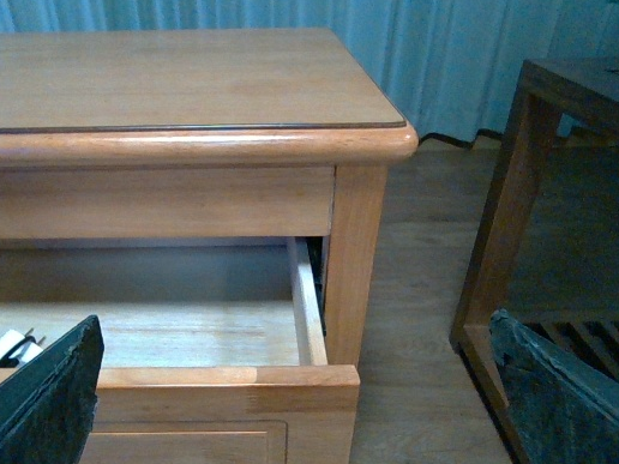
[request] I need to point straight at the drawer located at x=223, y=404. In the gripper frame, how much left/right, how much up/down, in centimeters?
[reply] The gripper should go 2.2 cm left and 14.6 cm down.
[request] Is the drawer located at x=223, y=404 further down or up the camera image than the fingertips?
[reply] In the camera image, the drawer located at x=223, y=404 appears further down.
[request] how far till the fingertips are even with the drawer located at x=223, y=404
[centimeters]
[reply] Looks like 9.8 cm.
